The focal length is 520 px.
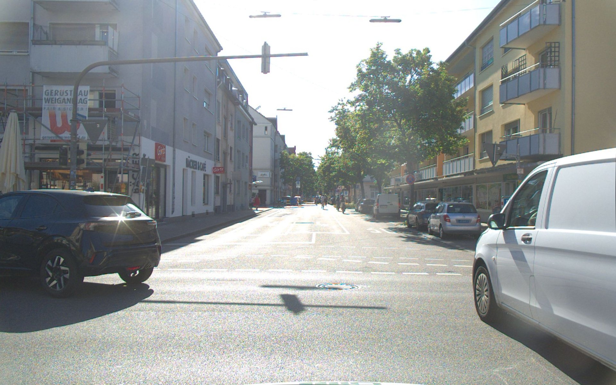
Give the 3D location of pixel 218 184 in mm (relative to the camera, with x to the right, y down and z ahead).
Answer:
(-7703, -402, 42069)

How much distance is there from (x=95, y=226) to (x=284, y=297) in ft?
9.38

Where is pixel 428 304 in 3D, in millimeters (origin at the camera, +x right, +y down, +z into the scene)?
(1643, 1558, 7376)

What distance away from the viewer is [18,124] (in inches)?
723

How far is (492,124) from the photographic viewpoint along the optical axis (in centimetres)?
3196

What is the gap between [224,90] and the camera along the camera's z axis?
42.4 m

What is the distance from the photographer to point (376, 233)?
23.8 meters

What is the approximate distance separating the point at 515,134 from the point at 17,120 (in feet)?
71.4

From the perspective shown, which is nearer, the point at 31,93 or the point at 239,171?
the point at 31,93

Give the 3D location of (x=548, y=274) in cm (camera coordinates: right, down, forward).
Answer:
(213, 73, 470)

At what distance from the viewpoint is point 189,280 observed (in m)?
9.33

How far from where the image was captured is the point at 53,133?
66.3ft

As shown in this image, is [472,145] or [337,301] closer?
[337,301]

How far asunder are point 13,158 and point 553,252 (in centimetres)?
1850

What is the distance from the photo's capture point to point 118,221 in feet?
24.9

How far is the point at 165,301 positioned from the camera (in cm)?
739

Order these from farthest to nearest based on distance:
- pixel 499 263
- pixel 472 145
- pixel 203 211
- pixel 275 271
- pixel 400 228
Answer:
pixel 472 145 → pixel 203 211 → pixel 400 228 → pixel 275 271 → pixel 499 263

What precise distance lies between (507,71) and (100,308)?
2406 centimetres

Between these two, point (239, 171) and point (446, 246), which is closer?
point (446, 246)

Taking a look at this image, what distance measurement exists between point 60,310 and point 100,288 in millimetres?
1644

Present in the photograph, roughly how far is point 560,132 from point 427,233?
23.7ft

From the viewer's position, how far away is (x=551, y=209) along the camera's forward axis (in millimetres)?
4728

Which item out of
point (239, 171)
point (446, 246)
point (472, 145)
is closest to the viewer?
point (446, 246)
